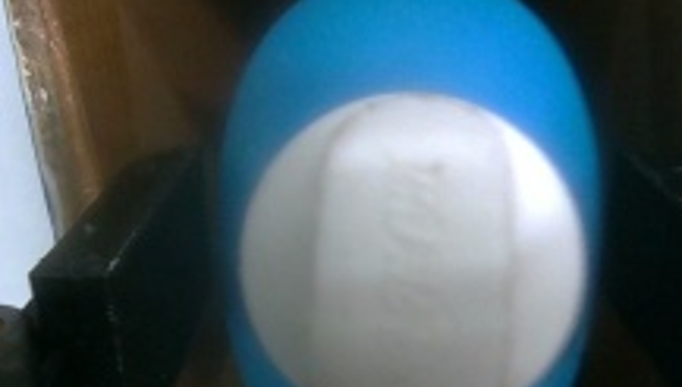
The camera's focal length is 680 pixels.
Q1. Does the spot at (42, 130) fall at a range of less than 200 mm from the camera?
A1. Yes

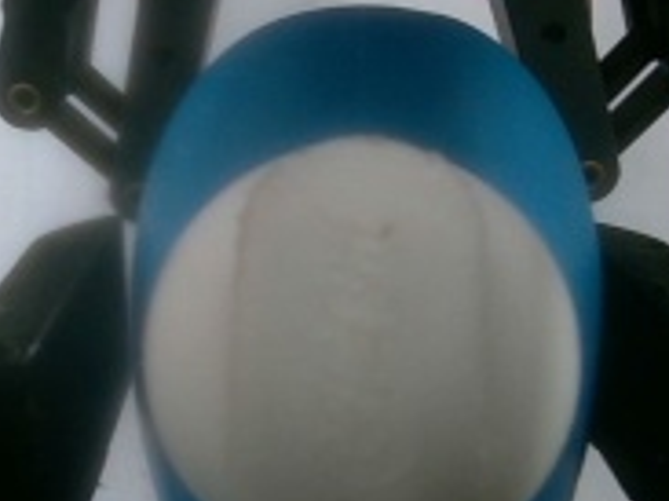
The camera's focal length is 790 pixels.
Q2. Does the spot at (148, 122) fall at a range of less than 56 mm from the camera?
A2. No

